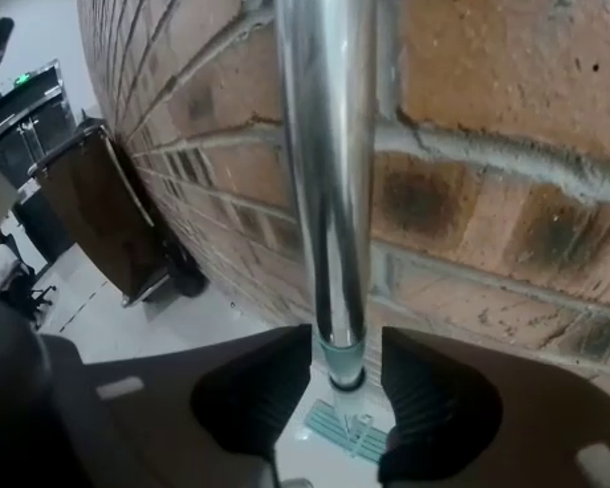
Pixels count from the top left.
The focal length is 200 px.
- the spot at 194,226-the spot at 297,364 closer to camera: The spot at 297,364.
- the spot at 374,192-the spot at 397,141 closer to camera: The spot at 397,141.
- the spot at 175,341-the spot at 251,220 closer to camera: The spot at 251,220.
